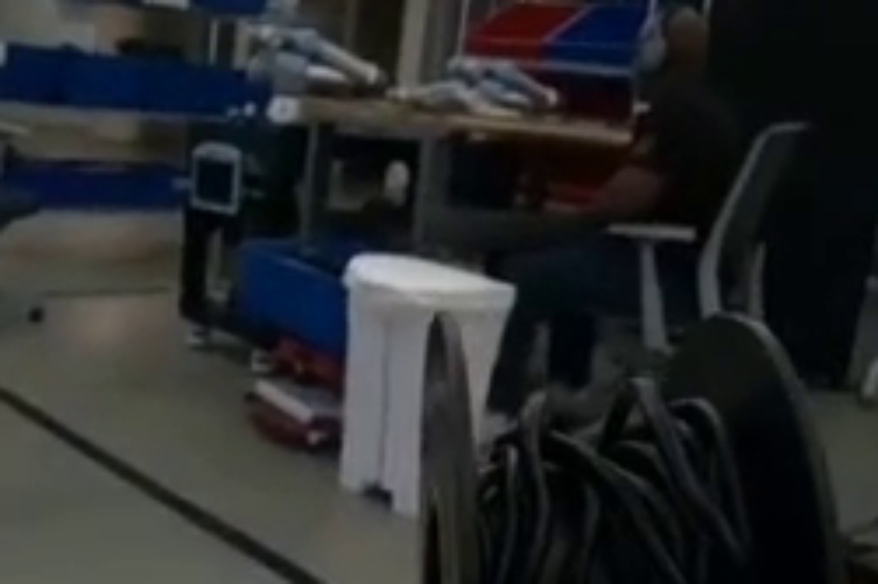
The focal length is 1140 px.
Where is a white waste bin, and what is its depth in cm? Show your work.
Pixel: (404, 288)
Endpoints: (372, 487), (435, 265)
Span in the image = √((435 - 372)² + (487 - 265)²) = 231 px
Physical span ≈ 62.8 cm
Distance = focal length × physical span / span in the image = 1140 × 62.8 / 231 = 309.9 cm
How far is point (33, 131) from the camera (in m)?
5.04
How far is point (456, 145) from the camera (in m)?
3.68
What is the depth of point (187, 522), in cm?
282.0
